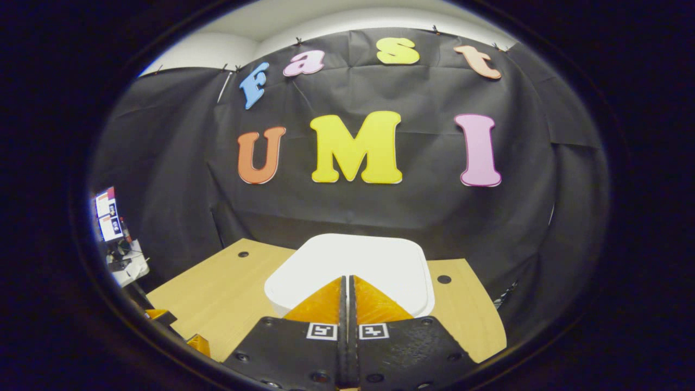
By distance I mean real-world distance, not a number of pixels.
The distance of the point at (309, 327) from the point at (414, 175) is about 23.3 inches.
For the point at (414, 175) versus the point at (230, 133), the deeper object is the point at (230, 133).
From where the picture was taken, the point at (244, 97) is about 26.5 inches away.
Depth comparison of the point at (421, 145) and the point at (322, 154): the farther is the point at (322, 154).
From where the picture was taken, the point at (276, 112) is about 26.1 inches away.
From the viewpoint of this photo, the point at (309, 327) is 2.5 inches away.
